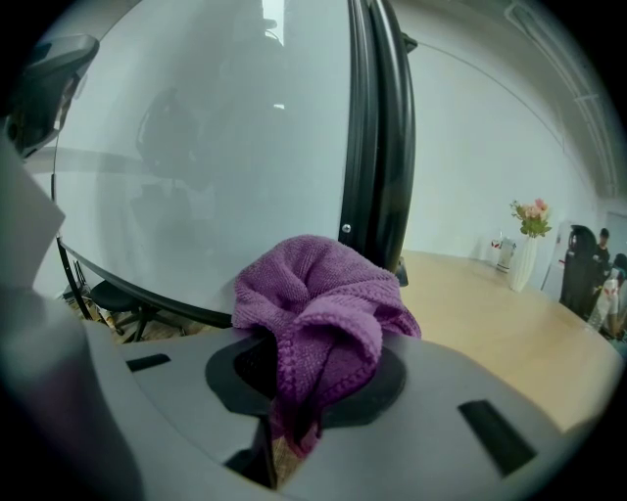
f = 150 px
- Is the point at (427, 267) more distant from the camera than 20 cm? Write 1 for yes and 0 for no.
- 1
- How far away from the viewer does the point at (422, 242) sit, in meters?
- 0.635 m
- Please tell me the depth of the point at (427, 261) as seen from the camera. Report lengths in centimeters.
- 54.6 cm
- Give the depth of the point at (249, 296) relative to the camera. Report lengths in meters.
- 0.085 m
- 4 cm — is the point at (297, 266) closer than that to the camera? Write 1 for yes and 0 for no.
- 0
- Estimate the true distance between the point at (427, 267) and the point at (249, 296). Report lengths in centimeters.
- 66.3 cm
